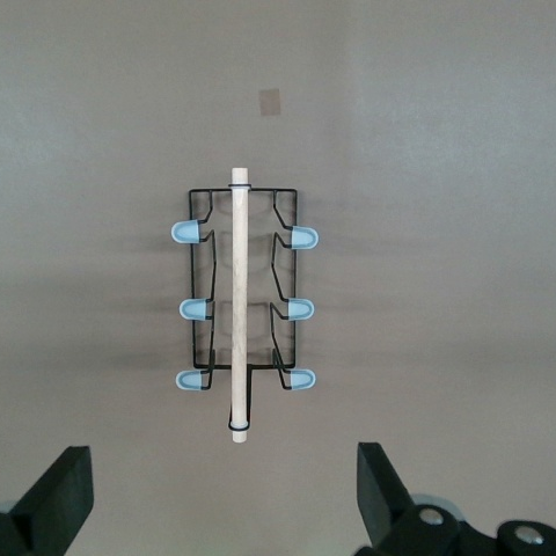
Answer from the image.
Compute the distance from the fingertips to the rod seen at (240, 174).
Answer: It measures 27.3cm.
